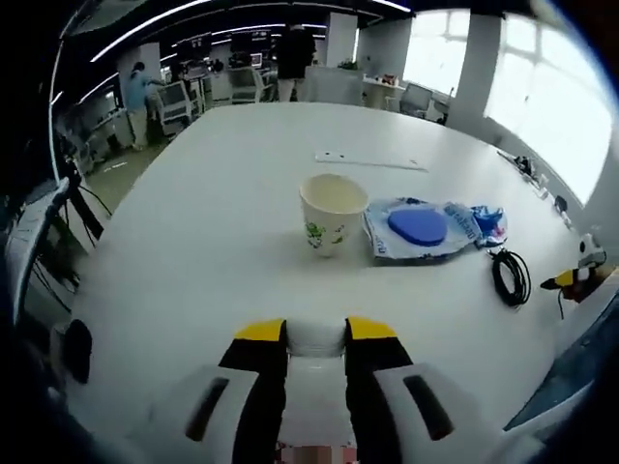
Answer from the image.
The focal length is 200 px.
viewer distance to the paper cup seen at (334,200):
24 cm
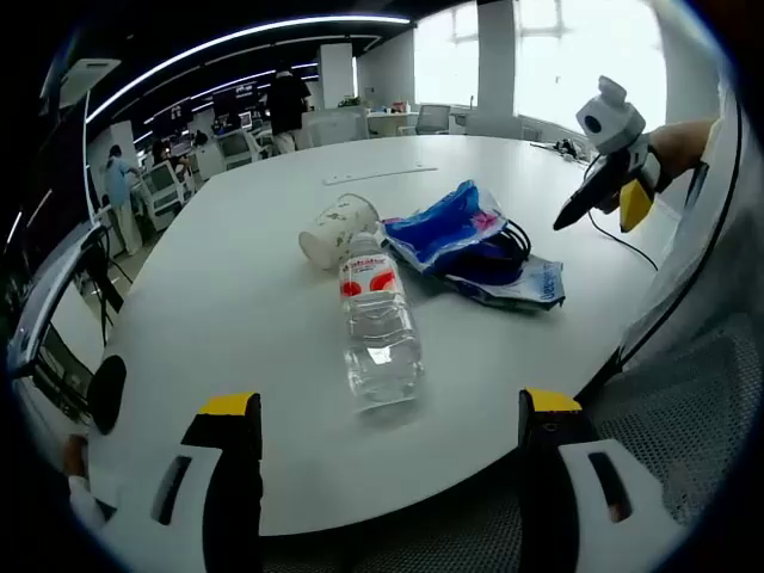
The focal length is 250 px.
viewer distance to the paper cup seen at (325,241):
26 cm
